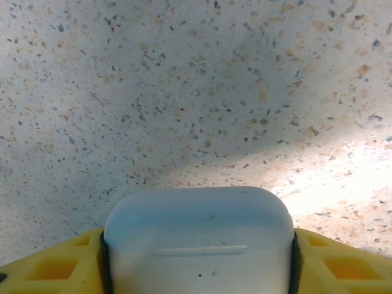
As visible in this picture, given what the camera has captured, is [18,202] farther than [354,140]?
Yes

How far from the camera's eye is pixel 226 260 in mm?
74

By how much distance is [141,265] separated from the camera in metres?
0.074

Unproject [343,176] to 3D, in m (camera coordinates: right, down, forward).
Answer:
(0.064, 0.013, 0.114)

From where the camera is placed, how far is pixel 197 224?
0.243 ft

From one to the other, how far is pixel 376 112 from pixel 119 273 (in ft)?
0.347

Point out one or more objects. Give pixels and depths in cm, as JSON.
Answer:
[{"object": "white charging case", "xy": [199, 246], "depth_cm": 7.3}]

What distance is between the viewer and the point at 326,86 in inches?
3.94

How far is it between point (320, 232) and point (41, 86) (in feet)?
0.552

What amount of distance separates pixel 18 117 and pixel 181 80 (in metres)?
0.116

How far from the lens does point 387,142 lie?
10.2 cm

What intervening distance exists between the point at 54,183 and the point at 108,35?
115mm

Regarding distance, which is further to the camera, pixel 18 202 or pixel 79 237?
pixel 18 202

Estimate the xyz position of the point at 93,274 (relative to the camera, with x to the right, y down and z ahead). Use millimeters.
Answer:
(-28, 35, 71)

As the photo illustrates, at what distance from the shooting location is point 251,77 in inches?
4.24

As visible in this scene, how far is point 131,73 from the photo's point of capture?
0.125 metres

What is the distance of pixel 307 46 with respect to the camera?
0.316 feet

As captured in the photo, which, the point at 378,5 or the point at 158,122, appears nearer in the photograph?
the point at 378,5
